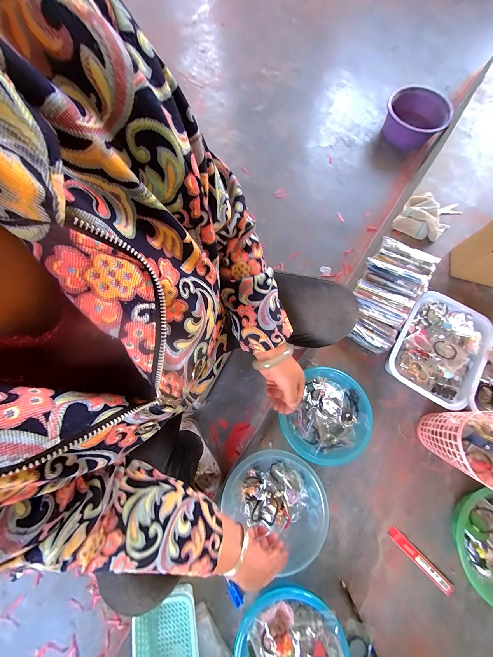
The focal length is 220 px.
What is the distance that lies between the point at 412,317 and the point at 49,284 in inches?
29.68

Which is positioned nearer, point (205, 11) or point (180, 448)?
point (180, 448)

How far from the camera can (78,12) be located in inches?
4.47

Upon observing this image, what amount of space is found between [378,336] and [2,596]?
1.349 metres

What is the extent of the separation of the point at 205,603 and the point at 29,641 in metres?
0.627

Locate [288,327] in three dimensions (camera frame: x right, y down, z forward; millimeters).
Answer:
(72, -2, 377)

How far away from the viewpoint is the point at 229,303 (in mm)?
363

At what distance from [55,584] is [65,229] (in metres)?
1.114

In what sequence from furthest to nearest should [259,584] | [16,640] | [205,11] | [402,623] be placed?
[205,11]
[16,640]
[402,623]
[259,584]

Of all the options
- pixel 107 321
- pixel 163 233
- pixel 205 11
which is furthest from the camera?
pixel 205 11

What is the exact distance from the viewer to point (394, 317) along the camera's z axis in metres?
0.584

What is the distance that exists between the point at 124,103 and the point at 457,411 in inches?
31.22

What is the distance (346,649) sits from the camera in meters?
0.448

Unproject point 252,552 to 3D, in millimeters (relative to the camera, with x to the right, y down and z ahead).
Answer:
(9, 347, 339)

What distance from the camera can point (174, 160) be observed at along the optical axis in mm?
166

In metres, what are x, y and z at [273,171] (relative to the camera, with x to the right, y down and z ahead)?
(0.137, -0.795, 1.105)

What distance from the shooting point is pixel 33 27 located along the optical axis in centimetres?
10.7

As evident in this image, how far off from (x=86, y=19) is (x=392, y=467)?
0.846 m

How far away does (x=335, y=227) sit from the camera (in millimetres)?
988

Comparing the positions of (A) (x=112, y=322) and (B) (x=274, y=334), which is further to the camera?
(B) (x=274, y=334)

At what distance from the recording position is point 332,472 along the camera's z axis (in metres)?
0.576

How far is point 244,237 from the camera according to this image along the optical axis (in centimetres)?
32.4

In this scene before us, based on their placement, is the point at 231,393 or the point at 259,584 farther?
the point at 231,393
